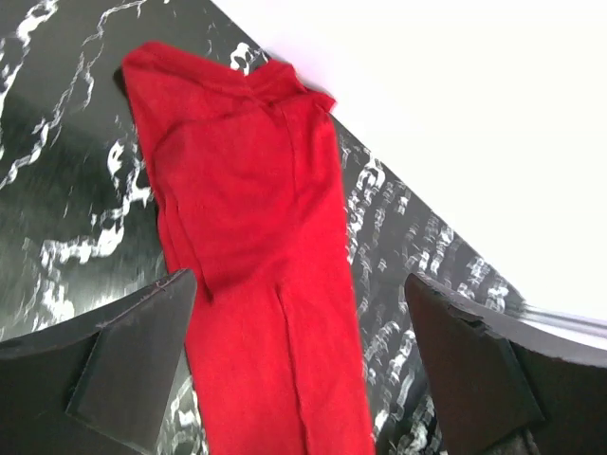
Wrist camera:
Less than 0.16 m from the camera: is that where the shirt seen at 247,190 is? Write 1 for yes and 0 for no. 0
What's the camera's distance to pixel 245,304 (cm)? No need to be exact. 42 cm
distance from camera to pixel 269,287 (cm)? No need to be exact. 43 cm
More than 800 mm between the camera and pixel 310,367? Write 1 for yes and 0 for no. 0
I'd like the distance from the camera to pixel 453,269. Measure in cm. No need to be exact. 67 cm
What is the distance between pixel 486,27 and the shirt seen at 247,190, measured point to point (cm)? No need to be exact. 26 cm
